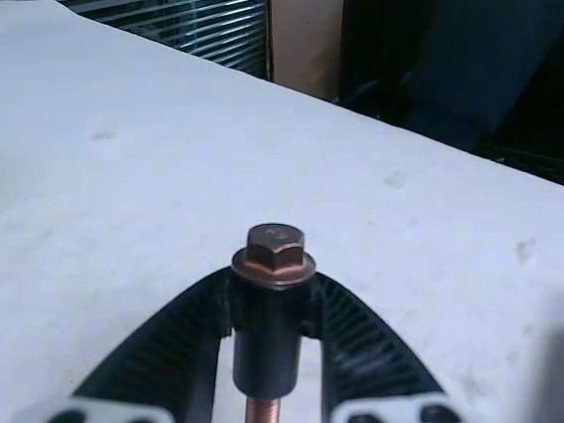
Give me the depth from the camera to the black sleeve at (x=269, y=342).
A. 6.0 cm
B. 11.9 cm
B.
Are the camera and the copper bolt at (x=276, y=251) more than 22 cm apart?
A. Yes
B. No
B.
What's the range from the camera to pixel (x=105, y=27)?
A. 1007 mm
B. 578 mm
B.
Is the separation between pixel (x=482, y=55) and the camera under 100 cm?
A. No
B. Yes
B.
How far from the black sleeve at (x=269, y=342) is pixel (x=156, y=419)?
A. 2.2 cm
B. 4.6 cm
B.
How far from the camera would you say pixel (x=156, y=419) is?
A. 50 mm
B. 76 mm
B.
